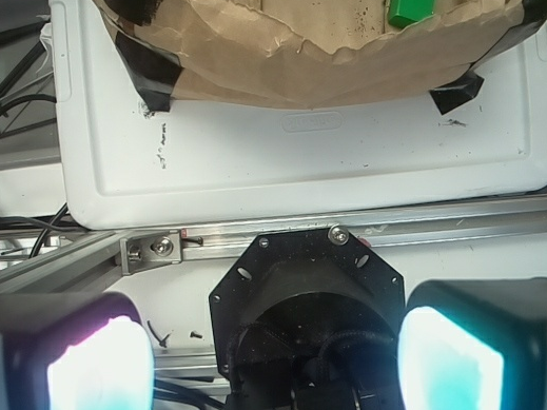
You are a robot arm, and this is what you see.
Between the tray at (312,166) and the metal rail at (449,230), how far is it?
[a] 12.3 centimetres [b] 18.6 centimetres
[a] 12.3 centimetres

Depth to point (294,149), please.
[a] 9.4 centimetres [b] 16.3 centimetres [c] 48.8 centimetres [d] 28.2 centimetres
[d] 28.2 centimetres

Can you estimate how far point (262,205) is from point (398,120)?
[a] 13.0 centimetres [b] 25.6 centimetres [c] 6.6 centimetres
[a] 13.0 centimetres

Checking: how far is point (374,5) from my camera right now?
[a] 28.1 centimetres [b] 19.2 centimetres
[a] 28.1 centimetres

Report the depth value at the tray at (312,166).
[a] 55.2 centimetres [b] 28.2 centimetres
[b] 28.2 centimetres

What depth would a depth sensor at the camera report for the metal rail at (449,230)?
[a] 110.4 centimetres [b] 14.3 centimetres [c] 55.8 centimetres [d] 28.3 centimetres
[d] 28.3 centimetres

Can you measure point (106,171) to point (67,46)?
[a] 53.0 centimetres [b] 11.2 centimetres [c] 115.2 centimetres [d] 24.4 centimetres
[b] 11.2 centimetres

